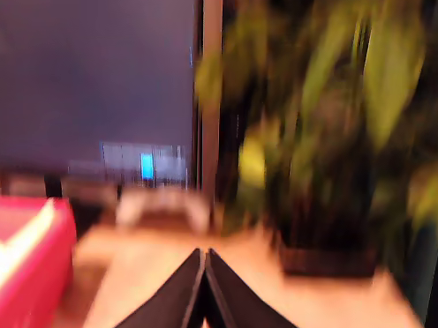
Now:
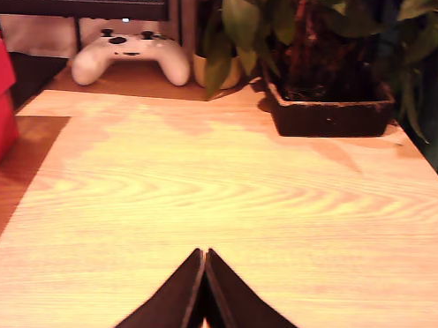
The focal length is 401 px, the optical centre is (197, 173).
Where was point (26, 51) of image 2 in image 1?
[75, 192]
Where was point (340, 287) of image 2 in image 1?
out of view
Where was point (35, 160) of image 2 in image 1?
[86, 303]
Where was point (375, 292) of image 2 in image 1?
out of view
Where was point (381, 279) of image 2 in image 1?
out of view
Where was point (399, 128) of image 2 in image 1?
[385, 276]
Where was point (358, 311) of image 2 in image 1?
out of view
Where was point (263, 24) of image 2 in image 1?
[269, 195]
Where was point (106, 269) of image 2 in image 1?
out of view
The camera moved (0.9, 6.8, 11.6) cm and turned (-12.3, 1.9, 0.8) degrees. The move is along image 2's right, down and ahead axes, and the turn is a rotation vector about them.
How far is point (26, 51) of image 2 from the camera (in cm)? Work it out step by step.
In image 1: (75, 192)
Lens distortion: small
Corrected for the turn = (75, 192) rotated by (12.3, -1.9, -0.8) degrees = (58, 107)
Shift in y = 107 - 51 = 56 px
Pixels from centre = 107 - 173 = -66 px
Depth = (focal length · move down - pixels from centre · move ahead) / shift = (401 · 6.8 - (-66) · 11.6) / 56 = (2726.8 - (-765.6)) / 56 = 3492.4 / 56 = 62.4 cm
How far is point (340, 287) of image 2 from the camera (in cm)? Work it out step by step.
In image 1: out of view, so can't triangulate
Depth by eye ≈ 27.9 cm
